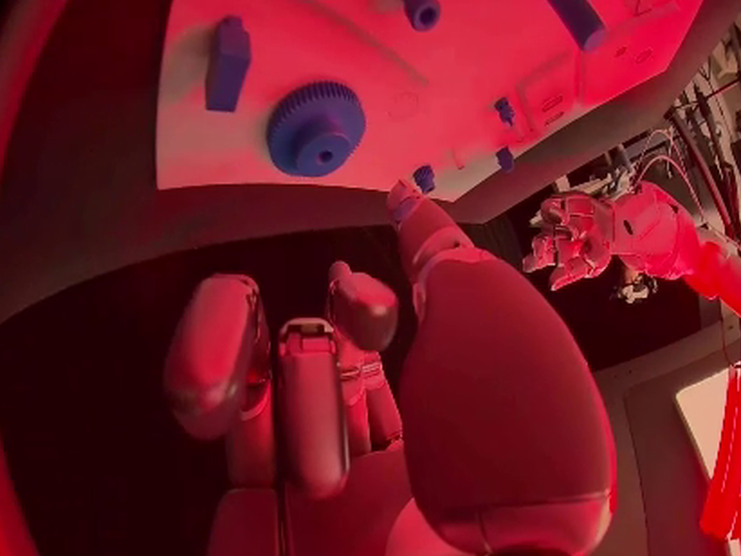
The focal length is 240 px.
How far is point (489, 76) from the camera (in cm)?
14.5
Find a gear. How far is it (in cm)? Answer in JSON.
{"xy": [314, 127], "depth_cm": 10.9}
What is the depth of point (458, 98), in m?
0.160
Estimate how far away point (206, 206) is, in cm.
13.0
